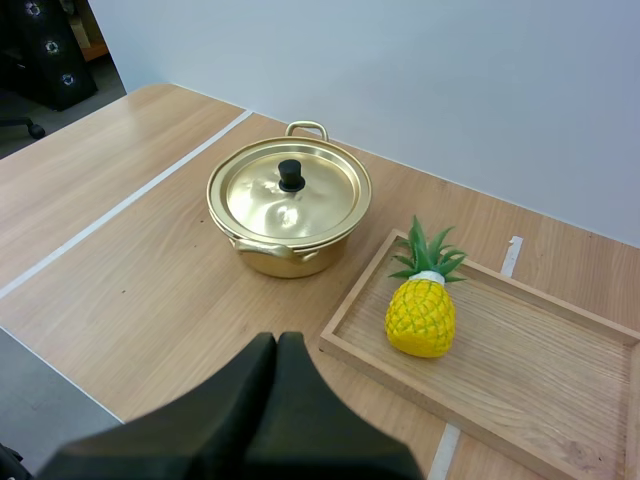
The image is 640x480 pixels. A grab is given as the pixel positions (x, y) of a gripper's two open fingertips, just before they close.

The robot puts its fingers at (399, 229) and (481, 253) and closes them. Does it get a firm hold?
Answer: No

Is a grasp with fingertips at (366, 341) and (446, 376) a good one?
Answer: No

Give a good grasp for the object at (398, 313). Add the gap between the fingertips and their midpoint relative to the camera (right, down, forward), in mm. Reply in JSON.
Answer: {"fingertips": [[379, 279], [471, 292]], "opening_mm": 87, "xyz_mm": [96, 40, 372]}

